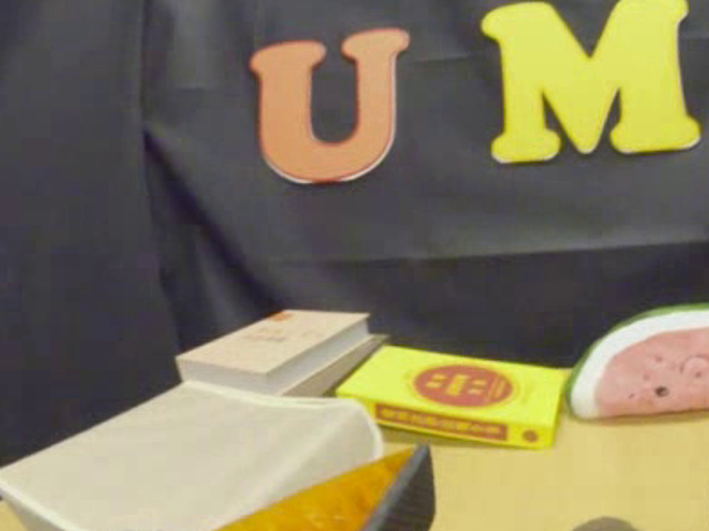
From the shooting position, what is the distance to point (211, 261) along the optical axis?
1.27 m

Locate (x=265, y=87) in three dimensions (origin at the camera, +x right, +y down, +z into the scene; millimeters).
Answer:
(-208, -405, 1173)

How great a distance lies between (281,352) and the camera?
2.536ft

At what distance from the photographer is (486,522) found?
1.598 feet

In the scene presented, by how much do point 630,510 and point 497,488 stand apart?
0.451 feet

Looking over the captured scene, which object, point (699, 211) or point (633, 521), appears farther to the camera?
point (699, 211)

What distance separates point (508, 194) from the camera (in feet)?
3.20

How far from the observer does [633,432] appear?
0.60 meters

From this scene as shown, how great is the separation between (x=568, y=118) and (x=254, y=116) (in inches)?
25.67

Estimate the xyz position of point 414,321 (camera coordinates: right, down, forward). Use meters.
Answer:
(0.107, 0.118, 1.084)

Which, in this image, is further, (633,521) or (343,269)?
(343,269)

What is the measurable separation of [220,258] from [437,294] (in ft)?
1.63

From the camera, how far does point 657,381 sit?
0.61 metres

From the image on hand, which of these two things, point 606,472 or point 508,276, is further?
point 508,276

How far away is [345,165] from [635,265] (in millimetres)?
573

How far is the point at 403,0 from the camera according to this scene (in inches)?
40.23

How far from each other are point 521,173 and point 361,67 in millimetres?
395

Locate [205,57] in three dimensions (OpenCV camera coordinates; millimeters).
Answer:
(-374, -502, 1225)

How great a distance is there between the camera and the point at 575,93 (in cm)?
89.6

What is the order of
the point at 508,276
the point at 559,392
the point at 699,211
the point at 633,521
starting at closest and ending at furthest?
the point at 633,521
the point at 559,392
the point at 699,211
the point at 508,276

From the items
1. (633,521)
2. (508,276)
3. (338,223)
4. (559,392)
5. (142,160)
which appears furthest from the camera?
(142,160)

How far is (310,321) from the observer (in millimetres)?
919

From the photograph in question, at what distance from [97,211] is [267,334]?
23.11 inches
